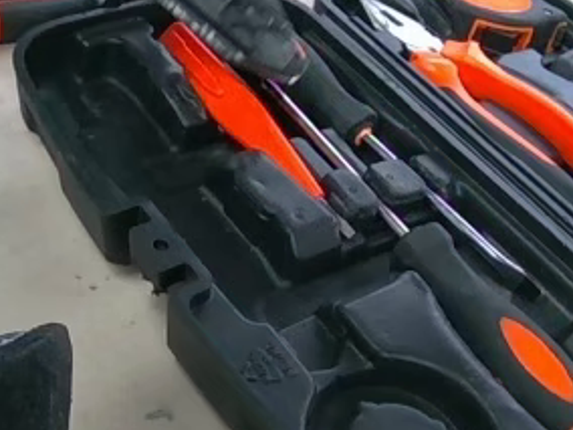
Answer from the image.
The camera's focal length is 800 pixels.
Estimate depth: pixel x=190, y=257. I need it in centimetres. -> approx. 24.4 centimetres
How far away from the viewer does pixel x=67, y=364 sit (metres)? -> approx. 0.100 metres
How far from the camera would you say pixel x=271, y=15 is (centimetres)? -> approx. 29.7 centimetres
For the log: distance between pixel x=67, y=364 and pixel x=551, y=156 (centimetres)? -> approx. 28.0 centimetres
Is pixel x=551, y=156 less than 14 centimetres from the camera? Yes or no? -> no
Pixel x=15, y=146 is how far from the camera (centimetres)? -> approx. 29.7 centimetres
